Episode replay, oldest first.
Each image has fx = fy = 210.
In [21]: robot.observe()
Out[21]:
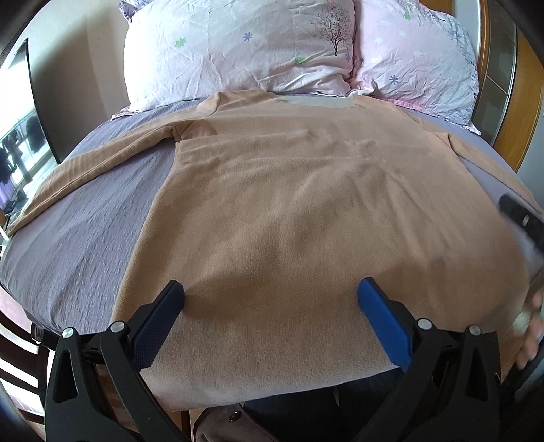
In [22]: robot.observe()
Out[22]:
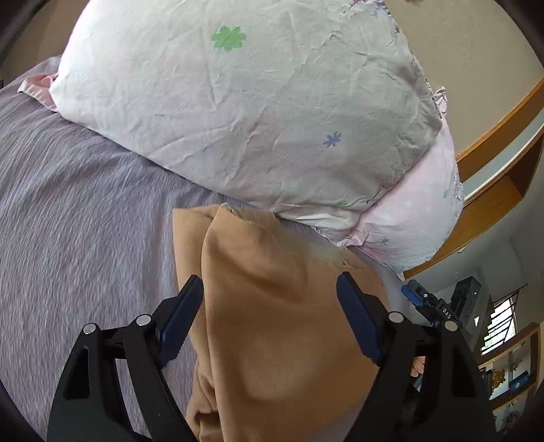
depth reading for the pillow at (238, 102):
14.5 centimeters.
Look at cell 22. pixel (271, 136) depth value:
17.6 centimeters.
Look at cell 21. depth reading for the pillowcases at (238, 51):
30.4 centimeters.
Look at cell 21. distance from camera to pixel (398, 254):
12.5 centimeters.
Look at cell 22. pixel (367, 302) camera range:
8.3 centimeters.
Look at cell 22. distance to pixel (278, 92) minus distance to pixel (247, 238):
-3.7 centimeters.
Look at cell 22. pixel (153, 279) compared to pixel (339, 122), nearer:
Pixel (153, 279).
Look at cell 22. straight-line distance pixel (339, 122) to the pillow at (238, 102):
9.9 centimeters.
